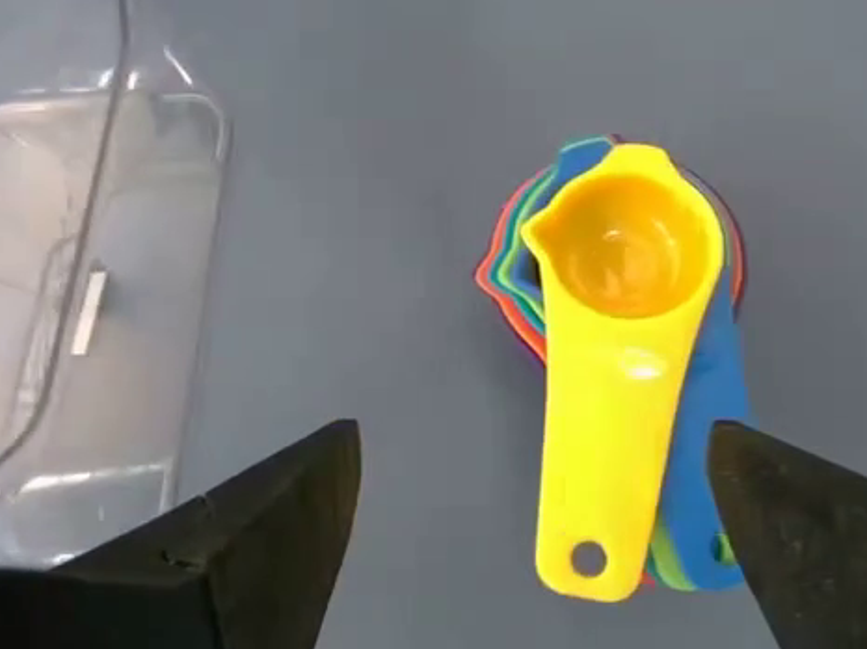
To bring the basket at (51,317) to the yellow cup, is the motion to the right or to the left in the image?
a. left
b. right
b. right
What should the robot do to move the handles at (626,503) to where the basket at (51,317) is? Give the distances along the camera's left/right, up/down and forward/back.
a. 23.8 cm left, 5.8 cm down, 9.9 cm forward
b. 23.8 cm left, 5.8 cm up, 9.9 cm forward
c. 23.8 cm right, 5.8 cm down, 9.9 cm forward
d. 23.8 cm right, 5.8 cm up, 9.9 cm forward
b. 23.8 cm left, 5.8 cm up, 9.9 cm forward
As the frame is displayed, does the handles sit down or up from the yellow cup?
a. up
b. down
b. down
